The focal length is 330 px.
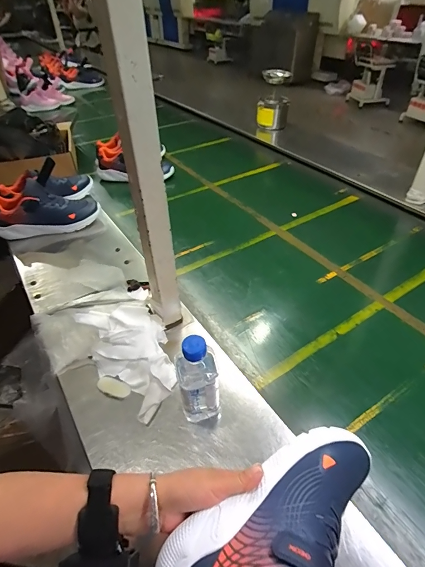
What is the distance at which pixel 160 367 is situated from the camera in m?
0.57

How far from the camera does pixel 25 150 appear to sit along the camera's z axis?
3.694 ft

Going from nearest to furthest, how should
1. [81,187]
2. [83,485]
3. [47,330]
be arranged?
1. [83,485]
2. [47,330]
3. [81,187]

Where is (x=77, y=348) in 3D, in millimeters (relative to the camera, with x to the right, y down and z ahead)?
(-243, 118, 608)

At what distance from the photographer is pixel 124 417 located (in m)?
0.52

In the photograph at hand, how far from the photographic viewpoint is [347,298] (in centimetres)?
74.1

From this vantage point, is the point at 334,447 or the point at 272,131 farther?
the point at 272,131

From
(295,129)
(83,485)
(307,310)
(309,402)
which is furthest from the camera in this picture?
(295,129)

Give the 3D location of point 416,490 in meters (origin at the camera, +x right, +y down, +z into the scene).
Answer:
(0.287, 0.292, 0.465)

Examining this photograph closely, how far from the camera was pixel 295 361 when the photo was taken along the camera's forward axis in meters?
0.62

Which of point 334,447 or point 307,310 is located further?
point 307,310

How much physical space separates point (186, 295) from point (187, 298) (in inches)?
0.44

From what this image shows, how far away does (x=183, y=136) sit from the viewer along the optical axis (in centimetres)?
140.2

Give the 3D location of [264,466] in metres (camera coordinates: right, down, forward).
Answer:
(0.057, 0.201, 0.366)

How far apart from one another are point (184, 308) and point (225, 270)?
0.561 feet

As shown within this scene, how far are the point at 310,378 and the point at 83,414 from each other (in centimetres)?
38.8

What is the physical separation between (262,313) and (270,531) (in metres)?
0.43

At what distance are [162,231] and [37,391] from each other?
1.453 ft

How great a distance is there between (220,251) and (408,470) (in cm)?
59.9

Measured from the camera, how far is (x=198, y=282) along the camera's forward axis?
791 millimetres

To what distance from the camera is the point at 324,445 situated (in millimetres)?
384

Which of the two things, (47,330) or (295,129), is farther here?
(295,129)

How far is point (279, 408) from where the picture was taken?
0.56 m
